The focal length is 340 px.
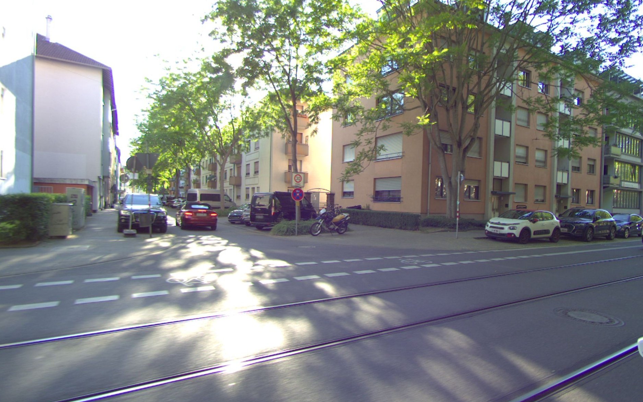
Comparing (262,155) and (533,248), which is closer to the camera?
(533,248)

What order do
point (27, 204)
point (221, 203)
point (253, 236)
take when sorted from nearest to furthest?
point (27, 204)
point (253, 236)
point (221, 203)

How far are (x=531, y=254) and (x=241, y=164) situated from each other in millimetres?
37894

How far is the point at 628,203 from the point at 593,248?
35.2m

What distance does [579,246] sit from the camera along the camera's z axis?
12.7m

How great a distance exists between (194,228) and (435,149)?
13679 millimetres

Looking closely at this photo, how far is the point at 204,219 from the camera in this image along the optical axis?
1705 cm

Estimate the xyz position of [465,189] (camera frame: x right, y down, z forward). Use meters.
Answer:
(10.14, -0.78, 23.79)

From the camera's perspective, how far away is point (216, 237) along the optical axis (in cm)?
1370

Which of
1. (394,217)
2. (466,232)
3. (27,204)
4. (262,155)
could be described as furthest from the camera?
(262,155)

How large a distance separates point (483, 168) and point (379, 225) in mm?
9916

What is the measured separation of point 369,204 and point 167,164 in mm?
32565

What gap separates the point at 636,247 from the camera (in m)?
12.9

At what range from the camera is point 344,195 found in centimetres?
2826

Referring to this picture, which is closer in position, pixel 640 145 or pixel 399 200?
pixel 399 200

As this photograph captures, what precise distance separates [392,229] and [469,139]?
7.28m

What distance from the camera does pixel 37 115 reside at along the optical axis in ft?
87.6

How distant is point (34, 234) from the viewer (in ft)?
32.8

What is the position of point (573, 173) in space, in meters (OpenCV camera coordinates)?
(23.18, -2.47, 30.83)

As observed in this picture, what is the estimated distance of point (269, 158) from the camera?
115 ft

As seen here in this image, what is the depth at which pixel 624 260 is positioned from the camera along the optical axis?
930cm

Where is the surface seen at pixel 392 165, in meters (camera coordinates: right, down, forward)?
(4.84, -2.32, 23.21)
